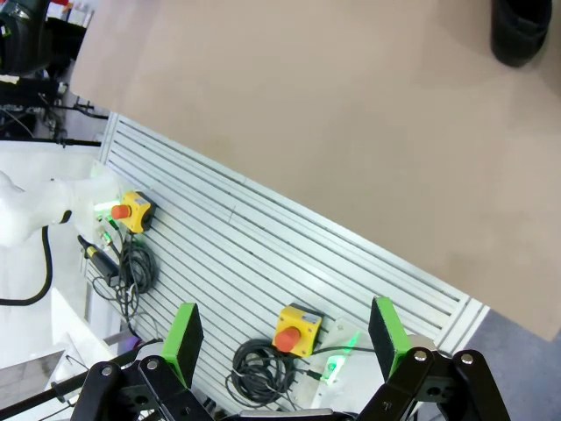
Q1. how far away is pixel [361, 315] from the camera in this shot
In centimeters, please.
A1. 56.2

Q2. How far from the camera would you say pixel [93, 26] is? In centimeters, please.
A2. 65.2

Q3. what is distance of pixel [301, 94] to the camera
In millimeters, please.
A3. 431

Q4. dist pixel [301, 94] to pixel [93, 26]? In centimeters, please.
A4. 68.0

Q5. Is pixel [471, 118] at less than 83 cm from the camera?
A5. yes

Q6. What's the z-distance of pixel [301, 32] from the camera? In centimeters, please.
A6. 42.0

